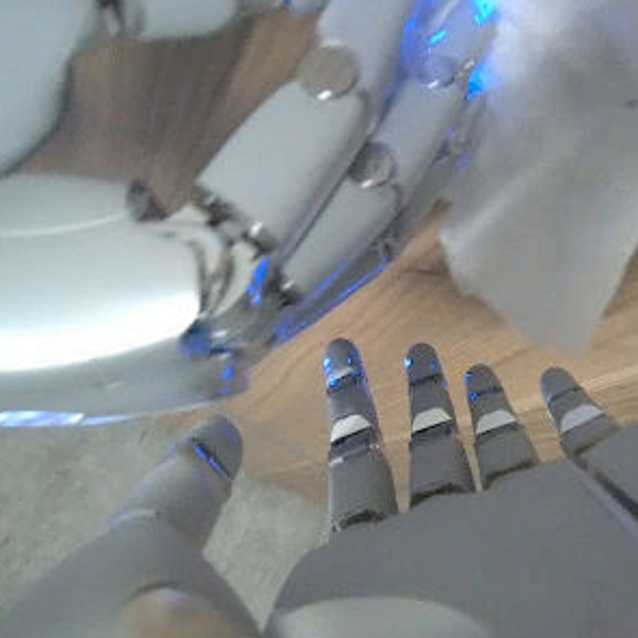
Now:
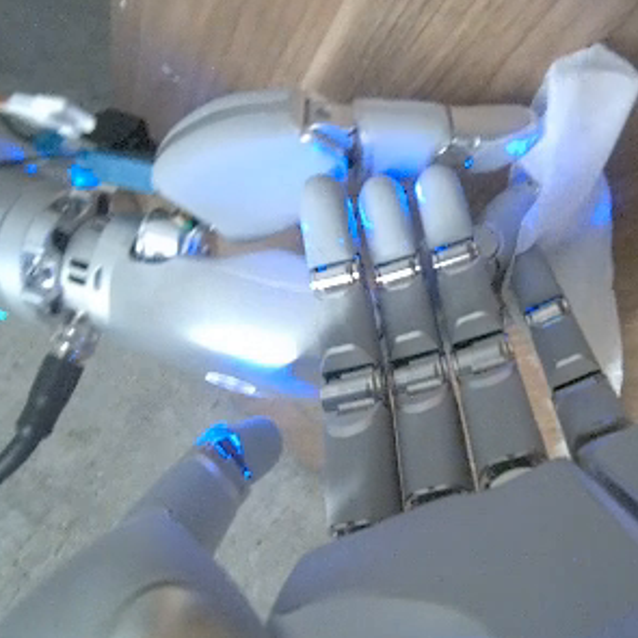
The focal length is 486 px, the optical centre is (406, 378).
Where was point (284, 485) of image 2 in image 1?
[241, 505]
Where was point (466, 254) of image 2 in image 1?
moved
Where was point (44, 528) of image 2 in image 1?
out of view
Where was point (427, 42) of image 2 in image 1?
out of view
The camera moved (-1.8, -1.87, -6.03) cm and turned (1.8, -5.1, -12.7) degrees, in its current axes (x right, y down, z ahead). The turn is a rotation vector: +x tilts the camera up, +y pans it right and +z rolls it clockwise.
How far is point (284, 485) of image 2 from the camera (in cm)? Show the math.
Same point in image 1: (241, 505)
Lens distortion: small, but non-square pixels can throw off triangulation
Depth ≈ 86.8 cm
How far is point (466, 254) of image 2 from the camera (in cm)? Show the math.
Same point in image 1: it moved, so can't triangulate
Depth ≈ 12.2 cm
